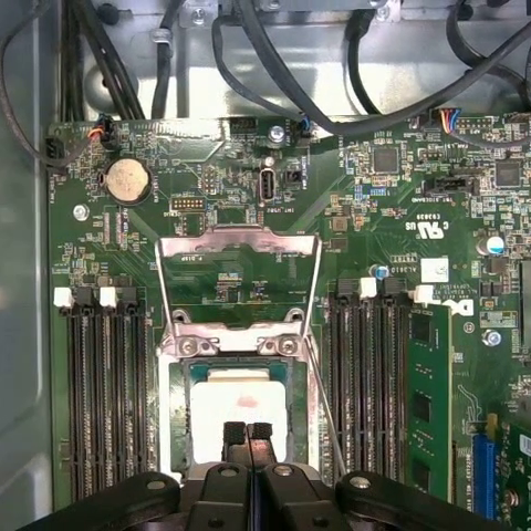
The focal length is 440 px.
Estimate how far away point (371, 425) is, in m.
0.21
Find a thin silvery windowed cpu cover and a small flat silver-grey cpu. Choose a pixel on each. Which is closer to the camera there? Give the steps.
Thin silvery windowed cpu cover: at (236, 235), depth ≈ 15.9 cm
Small flat silver-grey cpu: at (236, 404), depth ≈ 20.0 cm
Compare the depths: 15.9 < 20.0
Answer: thin silvery windowed cpu cover
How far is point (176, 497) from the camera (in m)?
0.10
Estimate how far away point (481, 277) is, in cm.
20.7
